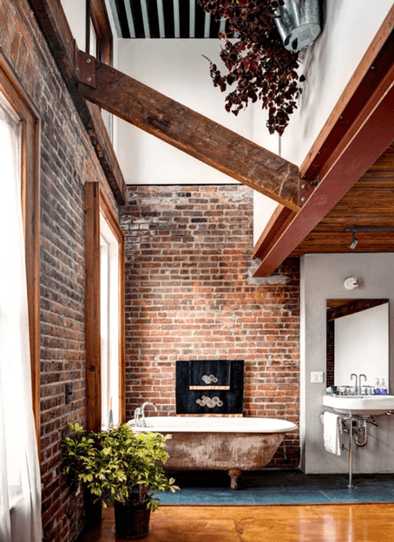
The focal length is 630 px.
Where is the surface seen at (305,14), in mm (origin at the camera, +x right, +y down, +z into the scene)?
(570, -1356, 3322)

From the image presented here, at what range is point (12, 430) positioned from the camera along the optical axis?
266cm

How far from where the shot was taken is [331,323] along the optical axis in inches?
267

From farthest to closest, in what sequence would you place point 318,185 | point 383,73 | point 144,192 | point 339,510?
point 144,192
point 339,510
point 318,185
point 383,73

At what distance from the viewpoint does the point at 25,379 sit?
8.86 ft

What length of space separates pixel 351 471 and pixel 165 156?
13.0 ft

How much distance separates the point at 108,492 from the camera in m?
4.07

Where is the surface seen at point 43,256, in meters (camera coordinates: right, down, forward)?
(-0.82, -0.08, 3.37)

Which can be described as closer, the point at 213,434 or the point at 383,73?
the point at 383,73

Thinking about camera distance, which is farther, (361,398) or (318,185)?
(361,398)

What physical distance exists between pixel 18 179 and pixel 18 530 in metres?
1.54

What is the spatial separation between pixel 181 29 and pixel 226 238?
7.93 ft

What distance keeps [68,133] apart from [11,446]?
2149 mm

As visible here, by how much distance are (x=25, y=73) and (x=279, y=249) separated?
3060 mm

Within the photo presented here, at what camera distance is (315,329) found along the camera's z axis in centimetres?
679

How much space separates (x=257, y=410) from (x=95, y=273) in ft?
10.4

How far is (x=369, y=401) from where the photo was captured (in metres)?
6.05

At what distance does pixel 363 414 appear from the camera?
638 cm

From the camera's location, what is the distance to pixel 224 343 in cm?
714

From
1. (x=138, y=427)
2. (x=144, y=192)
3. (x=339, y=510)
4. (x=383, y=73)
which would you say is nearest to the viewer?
(x=383, y=73)

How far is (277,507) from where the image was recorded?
16.8 feet

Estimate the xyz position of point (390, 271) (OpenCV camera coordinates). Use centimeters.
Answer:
(208, 0, 677)

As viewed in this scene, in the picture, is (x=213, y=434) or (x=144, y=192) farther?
(x=144, y=192)
